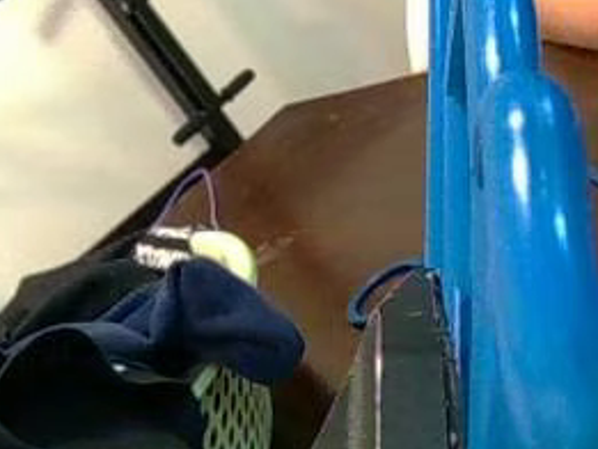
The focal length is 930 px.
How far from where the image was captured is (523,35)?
7.3 cm

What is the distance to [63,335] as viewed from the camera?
35.6cm

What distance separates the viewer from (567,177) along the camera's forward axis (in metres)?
0.058

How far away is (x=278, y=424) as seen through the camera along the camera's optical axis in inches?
21.16

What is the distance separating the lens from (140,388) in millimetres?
368

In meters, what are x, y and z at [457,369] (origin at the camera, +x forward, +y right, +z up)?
(0.083, 0.014, -0.013)

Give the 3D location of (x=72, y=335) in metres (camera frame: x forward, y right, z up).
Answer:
(0.357, -0.083, -0.040)

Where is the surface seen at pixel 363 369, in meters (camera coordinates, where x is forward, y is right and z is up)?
(0.085, 0.006, -0.013)

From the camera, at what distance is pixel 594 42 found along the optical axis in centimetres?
70.0

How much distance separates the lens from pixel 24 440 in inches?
13.09

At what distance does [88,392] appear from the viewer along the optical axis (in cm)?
35.9

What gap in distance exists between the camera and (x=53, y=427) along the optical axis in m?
0.342
